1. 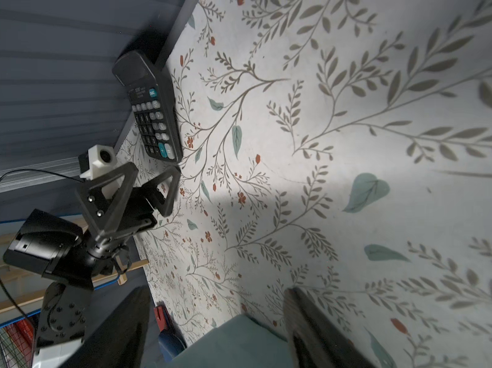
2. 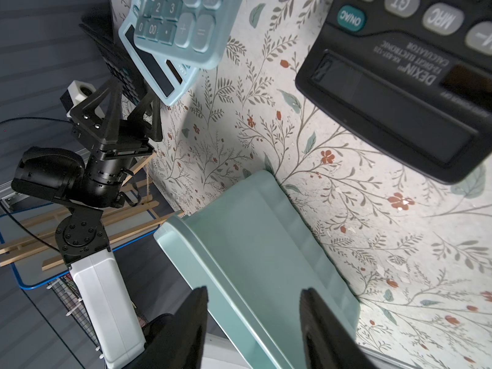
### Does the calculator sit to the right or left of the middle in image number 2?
right

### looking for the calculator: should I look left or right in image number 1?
left

